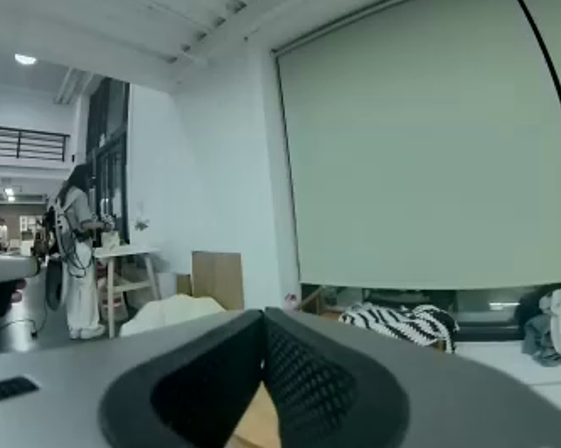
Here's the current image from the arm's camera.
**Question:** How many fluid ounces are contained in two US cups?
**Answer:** Two US cups contain 16 US fluid ounces.

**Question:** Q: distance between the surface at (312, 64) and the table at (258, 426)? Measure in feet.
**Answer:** 7.1

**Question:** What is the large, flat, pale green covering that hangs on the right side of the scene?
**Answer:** A roller blind

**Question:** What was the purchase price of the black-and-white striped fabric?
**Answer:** Cannot be determined from the photo

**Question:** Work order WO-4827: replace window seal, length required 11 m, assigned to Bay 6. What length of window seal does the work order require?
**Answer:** The work order requires 11 m of window seal.

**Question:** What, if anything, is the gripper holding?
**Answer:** The gripper does not appear to be holding anything.

